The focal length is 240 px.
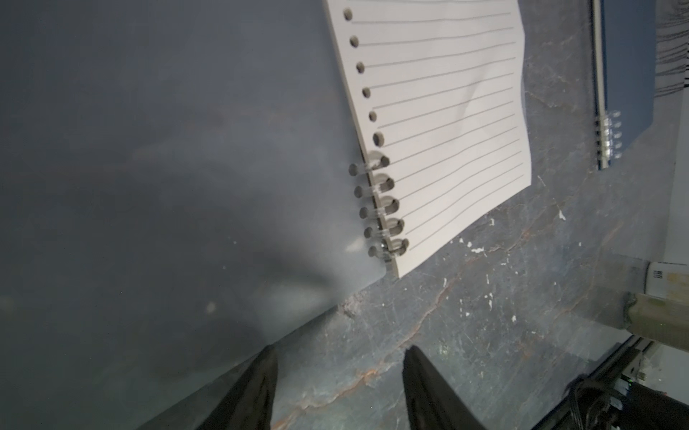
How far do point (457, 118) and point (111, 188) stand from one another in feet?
0.530

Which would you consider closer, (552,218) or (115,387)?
(115,387)

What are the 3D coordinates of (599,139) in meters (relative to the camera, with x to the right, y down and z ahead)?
(0.261, -0.074, 0.244)

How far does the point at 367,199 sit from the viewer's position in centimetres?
11.8

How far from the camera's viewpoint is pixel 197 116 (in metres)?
0.082

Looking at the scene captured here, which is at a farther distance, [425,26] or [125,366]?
[425,26]

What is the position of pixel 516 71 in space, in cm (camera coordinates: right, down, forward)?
(12.2, -9.6, 16.8)

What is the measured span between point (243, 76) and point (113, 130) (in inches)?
1.71

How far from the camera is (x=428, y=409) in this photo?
0.070 meters

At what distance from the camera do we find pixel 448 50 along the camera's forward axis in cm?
13.5

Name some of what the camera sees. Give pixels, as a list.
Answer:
- clear cover [187, 187]

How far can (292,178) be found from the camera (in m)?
0.100

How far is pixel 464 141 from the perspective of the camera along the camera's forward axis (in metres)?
0.148

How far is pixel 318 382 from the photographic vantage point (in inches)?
4.46

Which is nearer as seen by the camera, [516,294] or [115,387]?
[115,387]

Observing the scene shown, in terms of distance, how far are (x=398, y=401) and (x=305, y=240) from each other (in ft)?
0.356

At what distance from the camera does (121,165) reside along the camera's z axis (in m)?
0.074

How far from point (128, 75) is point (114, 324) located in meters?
0.073
